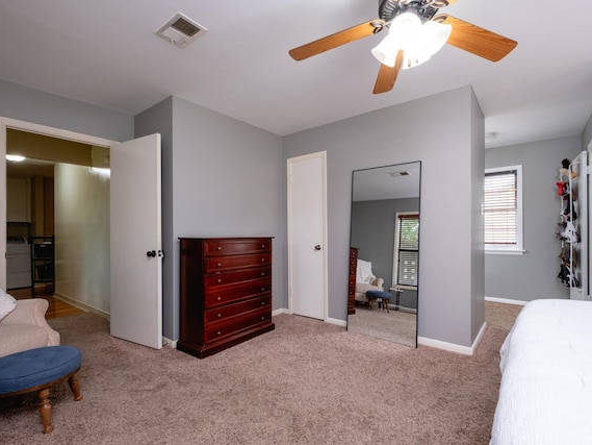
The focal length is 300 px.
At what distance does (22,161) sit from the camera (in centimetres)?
531

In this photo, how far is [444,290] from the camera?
2.82m

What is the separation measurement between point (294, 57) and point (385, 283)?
2.39 metres

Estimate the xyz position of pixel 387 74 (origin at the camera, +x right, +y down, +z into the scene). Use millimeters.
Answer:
(579, -930, 1868)

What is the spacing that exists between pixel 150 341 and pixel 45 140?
10.8 feet

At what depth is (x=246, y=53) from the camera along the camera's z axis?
89.9 inches

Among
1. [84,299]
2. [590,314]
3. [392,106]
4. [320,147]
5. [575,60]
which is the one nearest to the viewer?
[590,314]

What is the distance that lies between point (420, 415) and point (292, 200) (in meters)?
2.84

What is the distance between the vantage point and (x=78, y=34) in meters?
2.10

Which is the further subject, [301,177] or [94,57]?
[301,177]

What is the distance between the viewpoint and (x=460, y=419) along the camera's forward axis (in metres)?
1.75

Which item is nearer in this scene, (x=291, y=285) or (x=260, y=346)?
(x=260, y=346)

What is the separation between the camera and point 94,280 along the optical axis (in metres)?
4.34

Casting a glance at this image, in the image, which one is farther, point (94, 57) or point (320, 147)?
point (320, 147)

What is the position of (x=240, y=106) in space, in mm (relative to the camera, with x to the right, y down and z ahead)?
(-587, -1245, 3275)

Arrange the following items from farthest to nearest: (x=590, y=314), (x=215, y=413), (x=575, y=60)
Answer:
(x=575, y=60) > (x=215, y=413) > (x=590, y=314)

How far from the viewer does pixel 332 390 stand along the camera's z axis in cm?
212

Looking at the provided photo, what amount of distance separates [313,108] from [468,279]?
7.64 feet

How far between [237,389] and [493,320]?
128 inches

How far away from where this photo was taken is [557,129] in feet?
12.4

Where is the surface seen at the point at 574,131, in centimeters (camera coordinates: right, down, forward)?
(374, -121, 385)

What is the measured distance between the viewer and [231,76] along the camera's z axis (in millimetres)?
2630

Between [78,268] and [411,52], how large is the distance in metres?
5.23
